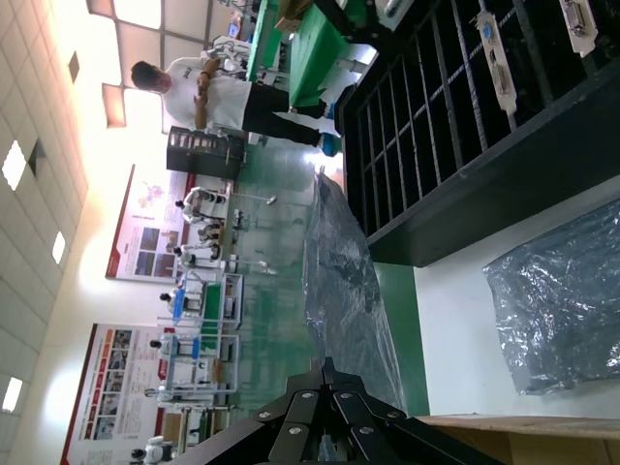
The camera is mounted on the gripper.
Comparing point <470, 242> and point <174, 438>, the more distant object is point <174, 438>.
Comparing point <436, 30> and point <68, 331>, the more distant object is point <68, 331>.
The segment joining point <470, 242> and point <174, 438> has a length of 6.62 m.
